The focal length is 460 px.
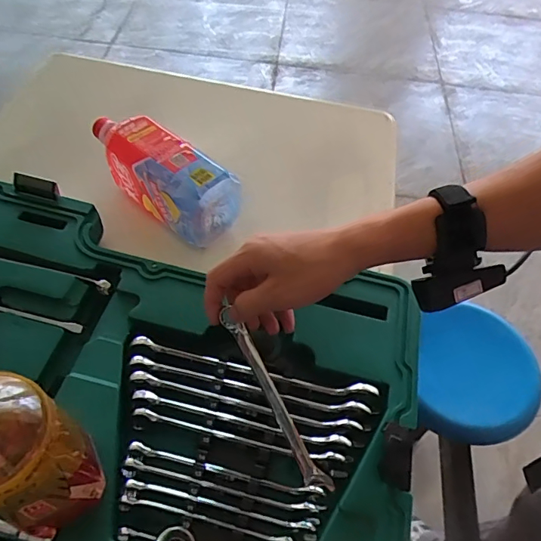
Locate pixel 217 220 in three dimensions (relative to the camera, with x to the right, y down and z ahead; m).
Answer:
(-0.063, -0.060, 0.548)

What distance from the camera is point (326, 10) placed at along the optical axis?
2464 mm

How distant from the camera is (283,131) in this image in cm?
82.9

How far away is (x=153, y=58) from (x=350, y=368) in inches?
83.34

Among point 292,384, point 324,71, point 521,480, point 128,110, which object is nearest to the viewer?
point 292,384

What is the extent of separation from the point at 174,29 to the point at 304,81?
753 mm

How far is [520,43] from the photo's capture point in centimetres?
238.9

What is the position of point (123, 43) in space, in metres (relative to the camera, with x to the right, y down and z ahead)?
(-0.708, -1.094, 2.221)

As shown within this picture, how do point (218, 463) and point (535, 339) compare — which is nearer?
point (218, 463)

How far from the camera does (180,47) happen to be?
219.7 cm

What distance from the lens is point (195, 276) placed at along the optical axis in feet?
1.56

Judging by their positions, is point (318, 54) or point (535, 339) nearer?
point (535, 339)

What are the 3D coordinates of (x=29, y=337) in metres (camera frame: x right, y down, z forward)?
(-0.232, 0.064, 0.443)

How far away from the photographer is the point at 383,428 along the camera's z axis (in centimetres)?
39.6

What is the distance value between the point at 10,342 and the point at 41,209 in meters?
0.15

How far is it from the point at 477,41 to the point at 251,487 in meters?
2.60

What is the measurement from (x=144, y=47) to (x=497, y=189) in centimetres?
226.2

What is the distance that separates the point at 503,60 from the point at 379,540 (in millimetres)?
2522

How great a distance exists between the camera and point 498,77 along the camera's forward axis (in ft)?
7.20

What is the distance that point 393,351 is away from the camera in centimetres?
44.7

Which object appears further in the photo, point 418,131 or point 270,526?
point 418,131

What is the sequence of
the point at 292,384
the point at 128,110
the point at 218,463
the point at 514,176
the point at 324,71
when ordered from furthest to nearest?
the point at 324,71 > the point at 128,110 > the point at 292,384 > the point at 218,463 > the point at 514,176

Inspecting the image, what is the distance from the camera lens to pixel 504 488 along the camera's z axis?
3.713 feet
